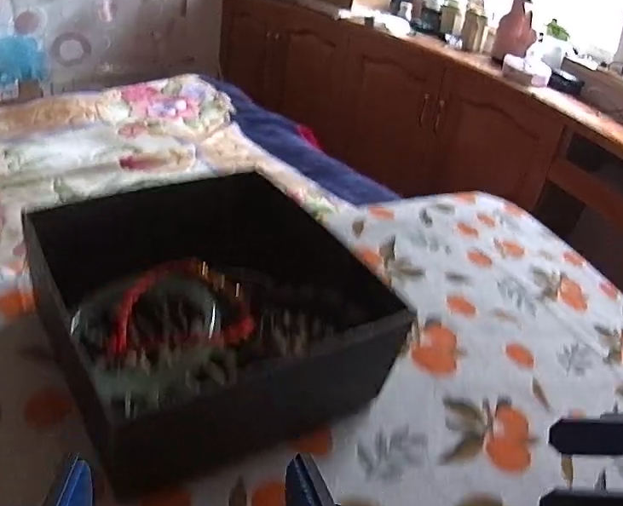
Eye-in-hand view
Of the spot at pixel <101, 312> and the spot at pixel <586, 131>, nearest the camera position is the spot at pixel <101, 312>.
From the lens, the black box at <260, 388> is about 16.8 cm away.
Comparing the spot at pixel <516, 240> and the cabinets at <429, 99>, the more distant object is the cabinets at <429, 99>.
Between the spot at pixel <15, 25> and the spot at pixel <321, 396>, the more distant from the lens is the spot at pixel <15, 25>.
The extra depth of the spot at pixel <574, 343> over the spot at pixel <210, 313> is 9.6 cm.
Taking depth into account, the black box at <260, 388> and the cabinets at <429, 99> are 146.8 cm apart.
